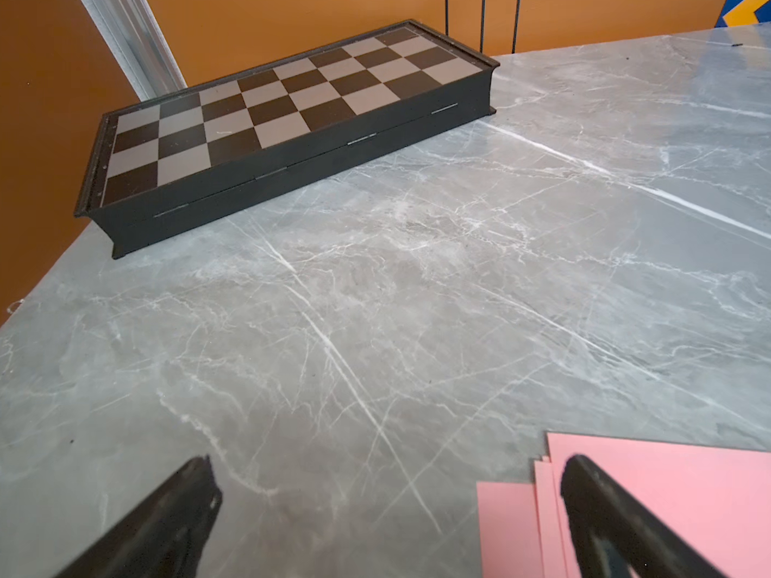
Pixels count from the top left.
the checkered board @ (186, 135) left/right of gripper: Left
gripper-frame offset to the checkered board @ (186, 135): 155 millimeters to the left, 47 millimeters up, 230 millimeters forward
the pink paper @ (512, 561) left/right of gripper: Right
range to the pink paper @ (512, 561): 122 millimeters
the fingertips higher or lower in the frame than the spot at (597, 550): Higher
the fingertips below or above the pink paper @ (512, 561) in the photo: Above
